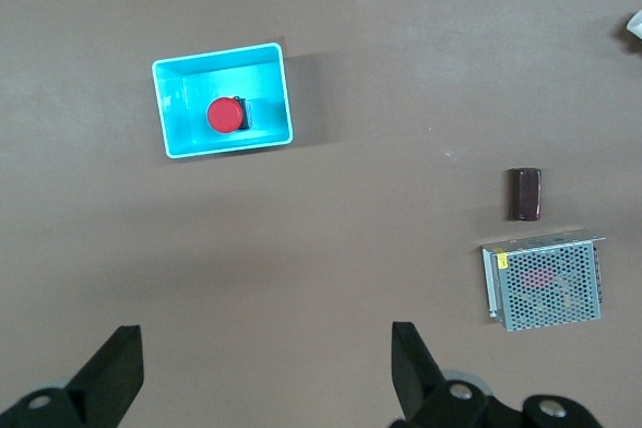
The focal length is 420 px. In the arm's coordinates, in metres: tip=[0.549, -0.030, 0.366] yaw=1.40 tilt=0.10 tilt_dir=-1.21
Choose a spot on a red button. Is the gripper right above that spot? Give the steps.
Red button: pixel (225, 115)
Spot straight below the gripper: (314, 180)
Gap right in the image ~ -0.091 m
Gap up in the image ~ 0.085 m
Image right, in the arm's axes = (cos(yaw), sin(yaw)) = (cos(1.40), sin(1.40)) = (0.170, 0.985)
Image up, in the arm's axes = (-sin(yaw), cos(yaw)) = (-0.985, 0.170)
Move = gap right * image right + gap up * image up = -0.091 * (0.170, 0.985) + 0.085 * (-0.985, 0.170) = (-0.099, -0.075) m
Target = tip + move = (0.549, -0.030) + (-0.099, -0.075) = (0.450, -0.105) m
Distance to move = sqrt((-0.099)**2 + (-0.075)**2) = 0.124 m
Lined up (within 0.02 m)? 0.124 >= 0.02, so no
